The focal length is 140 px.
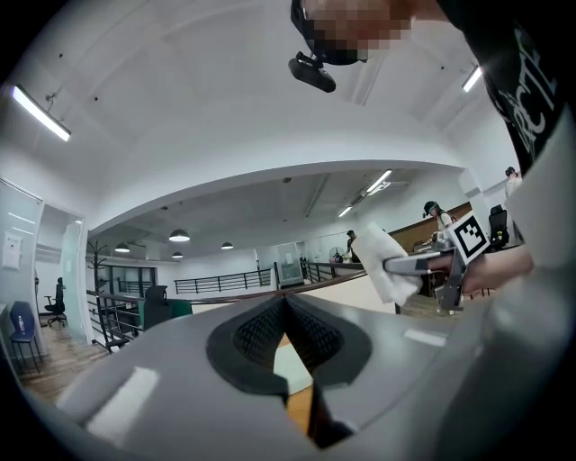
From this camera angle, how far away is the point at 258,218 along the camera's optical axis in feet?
16.692

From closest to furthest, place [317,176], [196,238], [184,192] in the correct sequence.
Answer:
1. [184,192]
2. [317,176]
3. [196,238]

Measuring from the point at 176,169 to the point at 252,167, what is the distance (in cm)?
96.8

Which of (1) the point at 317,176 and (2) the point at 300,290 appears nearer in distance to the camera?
(2) the point at 300,290

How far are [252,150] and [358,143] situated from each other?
4.209 ft

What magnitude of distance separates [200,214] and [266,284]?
12.833 feet

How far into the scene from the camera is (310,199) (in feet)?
14.786

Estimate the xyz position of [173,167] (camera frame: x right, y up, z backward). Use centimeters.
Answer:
(-139.3, 75.8, -127.9)

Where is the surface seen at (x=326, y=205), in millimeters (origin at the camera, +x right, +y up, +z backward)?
(1467, 926, -5009)

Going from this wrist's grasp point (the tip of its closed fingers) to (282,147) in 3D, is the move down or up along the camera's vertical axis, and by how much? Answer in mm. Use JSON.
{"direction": "up", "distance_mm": 954}

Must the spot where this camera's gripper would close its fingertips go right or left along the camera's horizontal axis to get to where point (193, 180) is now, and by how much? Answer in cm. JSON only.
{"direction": "left", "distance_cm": 101.3}

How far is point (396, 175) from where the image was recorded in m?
3.246

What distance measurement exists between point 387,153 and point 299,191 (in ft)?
9.102

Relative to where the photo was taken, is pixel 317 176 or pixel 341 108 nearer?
pixel 341 108

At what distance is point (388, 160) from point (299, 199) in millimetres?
3143

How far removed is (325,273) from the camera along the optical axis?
3.097m

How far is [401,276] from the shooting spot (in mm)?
203

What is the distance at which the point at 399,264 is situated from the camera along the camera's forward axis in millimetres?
201

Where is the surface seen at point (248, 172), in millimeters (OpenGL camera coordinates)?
(-382, 568, -1251)

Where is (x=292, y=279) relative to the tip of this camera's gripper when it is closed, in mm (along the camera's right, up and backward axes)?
(217, -2067, -5485)

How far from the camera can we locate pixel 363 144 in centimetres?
141.0

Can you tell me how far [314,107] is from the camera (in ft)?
4.953

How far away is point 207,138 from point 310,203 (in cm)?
383.5

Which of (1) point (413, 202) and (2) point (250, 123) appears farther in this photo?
(1) point (413, 202)

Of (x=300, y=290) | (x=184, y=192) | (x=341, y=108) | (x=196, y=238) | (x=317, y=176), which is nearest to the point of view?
(x=300, y=290)

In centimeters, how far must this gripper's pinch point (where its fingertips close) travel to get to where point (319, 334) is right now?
4.4

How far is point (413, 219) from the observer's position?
3498 mm
